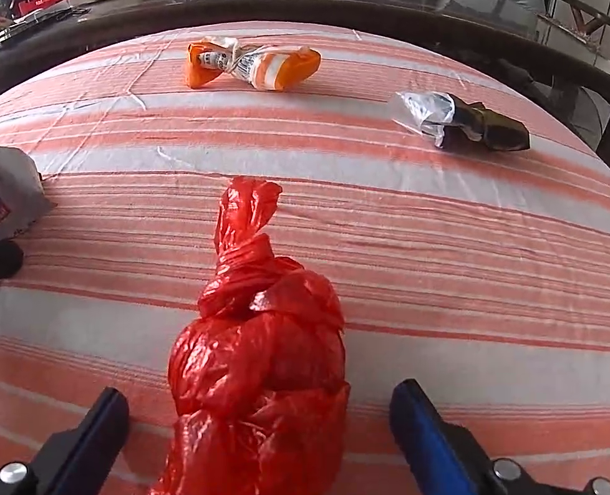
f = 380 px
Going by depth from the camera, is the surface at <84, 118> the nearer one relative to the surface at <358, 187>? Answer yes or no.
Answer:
no
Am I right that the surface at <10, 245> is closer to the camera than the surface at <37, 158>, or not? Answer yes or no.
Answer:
yes
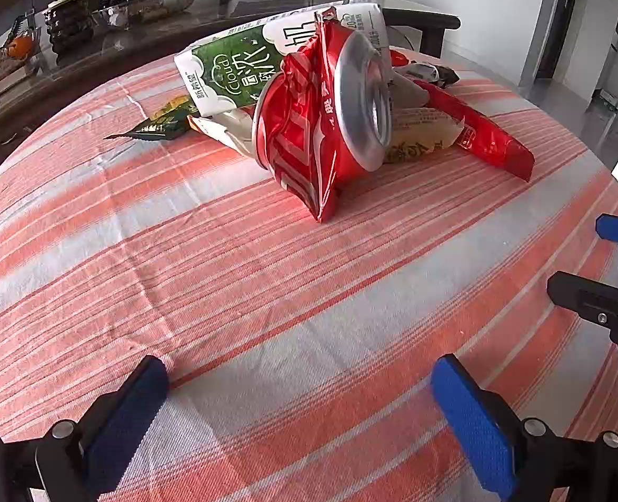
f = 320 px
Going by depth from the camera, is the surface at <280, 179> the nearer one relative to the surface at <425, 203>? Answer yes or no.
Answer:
yes
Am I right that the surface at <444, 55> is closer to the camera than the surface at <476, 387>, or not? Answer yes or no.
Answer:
no
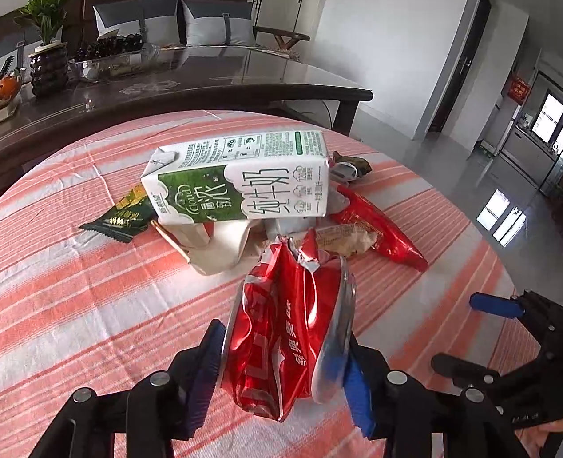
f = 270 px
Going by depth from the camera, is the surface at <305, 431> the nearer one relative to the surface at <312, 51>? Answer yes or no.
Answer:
yes
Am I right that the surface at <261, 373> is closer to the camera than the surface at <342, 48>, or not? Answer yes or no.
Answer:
yes
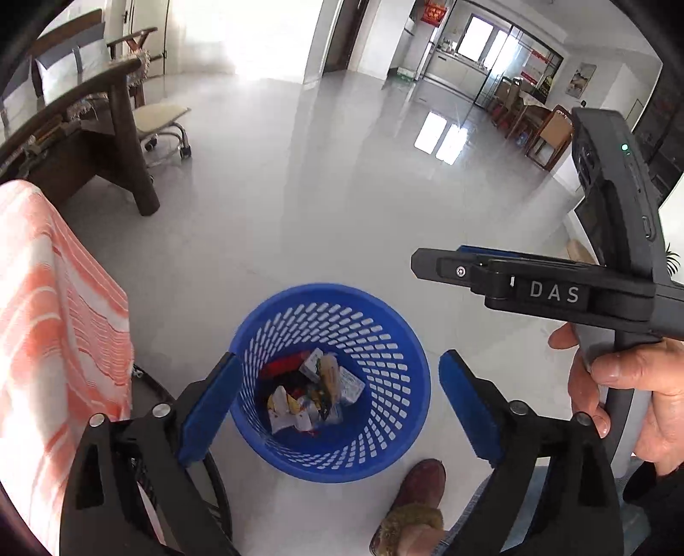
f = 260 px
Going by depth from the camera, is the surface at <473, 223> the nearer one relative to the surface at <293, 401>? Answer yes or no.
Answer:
no
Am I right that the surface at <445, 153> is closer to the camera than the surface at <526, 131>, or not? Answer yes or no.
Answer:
yes
